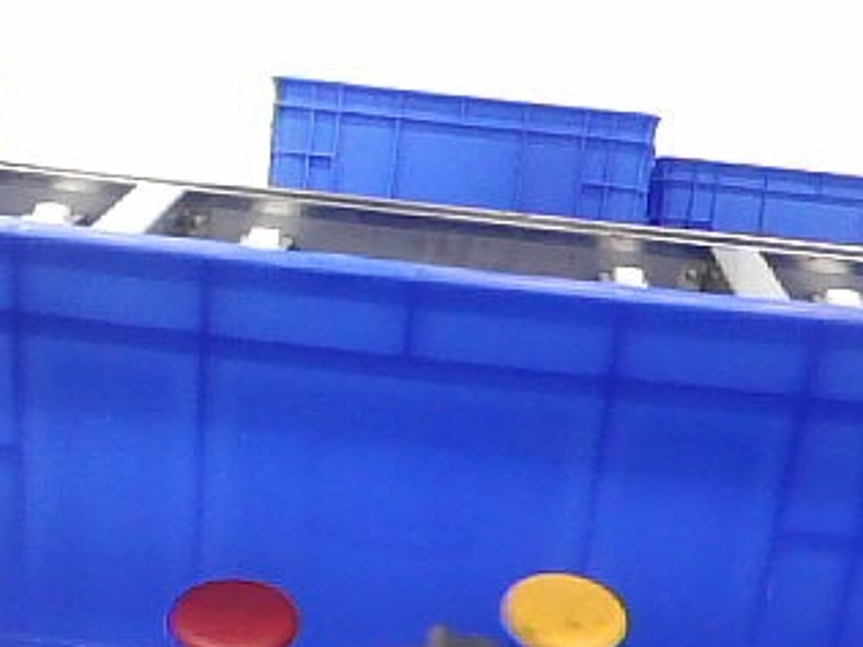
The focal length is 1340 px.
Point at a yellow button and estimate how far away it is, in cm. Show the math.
Pixel: (566, 618)
Edges: (503, 618), (626, 618)
Size in the image = 626 - 503 = 123 px
Physical size ≈ 3.8 cm
Depth = focal length * physical size / size in the image = 1340 * 3.8 / 123 = 41.4 cm
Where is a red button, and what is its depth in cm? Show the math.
Pixel: (228, 618)
Edges: (167, 621), (296, 621)
Size in the image = 296 - 167 = 129 px
Physical size ≈ 3.8 cm
Depth = focal length * physical size / size in the image = 1340 * 3.8 / 129 = 39.5 cm
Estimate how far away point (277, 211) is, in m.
1.133
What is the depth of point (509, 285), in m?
0.444
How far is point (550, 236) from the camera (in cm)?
113.3
